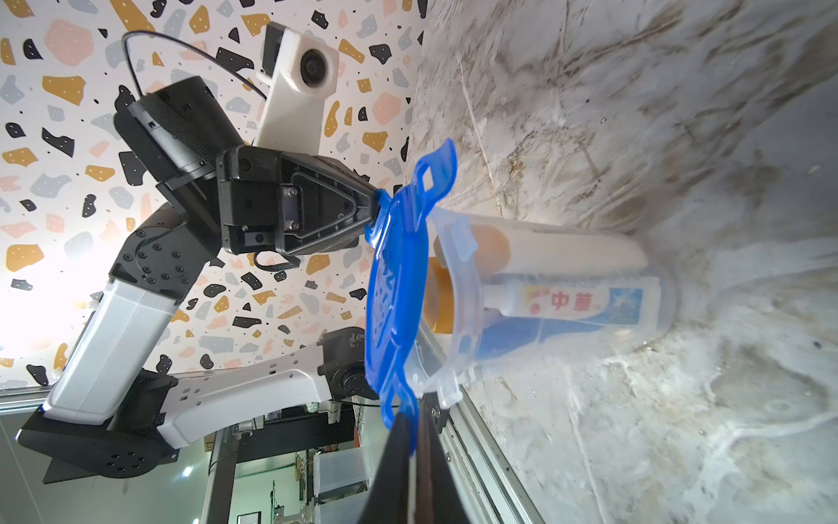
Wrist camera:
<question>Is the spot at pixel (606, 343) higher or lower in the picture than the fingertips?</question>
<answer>higher</answer>
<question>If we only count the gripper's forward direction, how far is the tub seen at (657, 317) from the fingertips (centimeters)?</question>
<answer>~7.0 centimeters</answer>
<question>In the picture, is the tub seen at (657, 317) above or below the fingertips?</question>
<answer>above</answer>
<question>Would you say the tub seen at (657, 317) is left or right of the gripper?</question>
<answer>right</answer>
